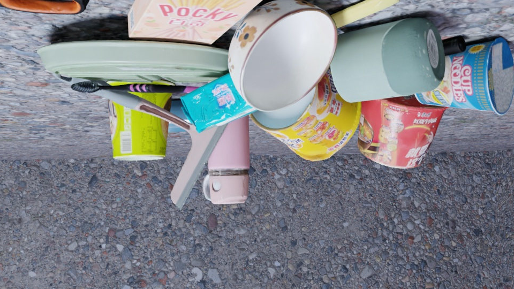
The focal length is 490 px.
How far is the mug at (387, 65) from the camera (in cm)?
55.4
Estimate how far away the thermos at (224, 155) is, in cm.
78.9
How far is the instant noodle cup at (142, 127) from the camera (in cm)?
79.8
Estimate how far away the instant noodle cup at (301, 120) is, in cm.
66.7
